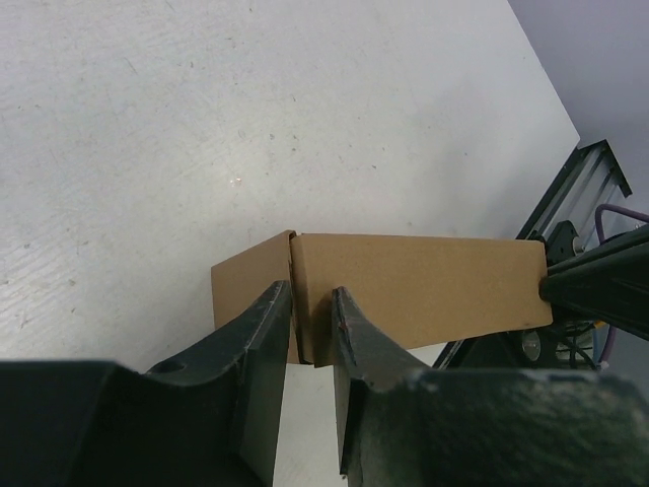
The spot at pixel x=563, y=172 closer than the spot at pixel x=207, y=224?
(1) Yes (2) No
2
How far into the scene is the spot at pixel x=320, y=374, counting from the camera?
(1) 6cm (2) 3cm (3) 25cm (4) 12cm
3
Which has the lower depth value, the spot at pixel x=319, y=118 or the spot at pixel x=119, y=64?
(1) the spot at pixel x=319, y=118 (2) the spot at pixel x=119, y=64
2
